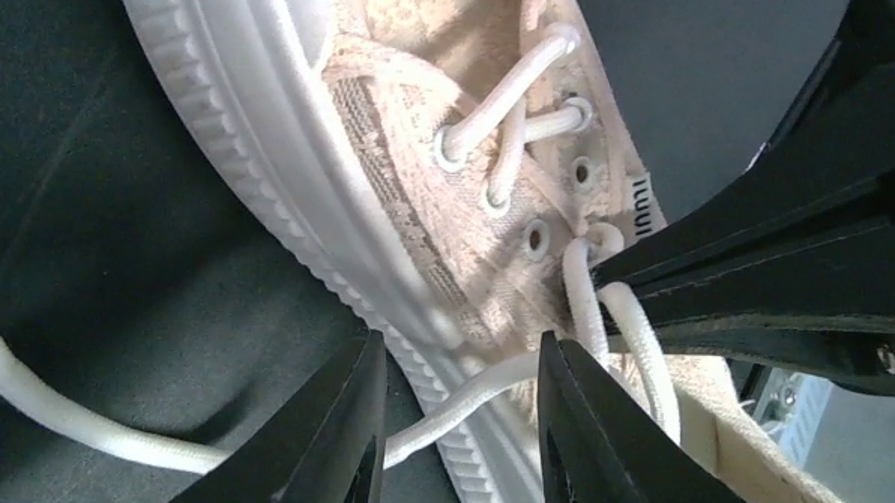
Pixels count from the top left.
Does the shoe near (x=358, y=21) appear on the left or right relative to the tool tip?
left

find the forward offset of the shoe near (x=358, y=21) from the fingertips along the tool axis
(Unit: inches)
1.2 in

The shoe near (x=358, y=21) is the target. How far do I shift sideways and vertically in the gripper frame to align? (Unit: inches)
left: 0.7 in, up: 1.9 in

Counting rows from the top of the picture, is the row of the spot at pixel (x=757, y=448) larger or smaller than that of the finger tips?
larger

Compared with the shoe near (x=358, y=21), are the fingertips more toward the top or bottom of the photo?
bottom

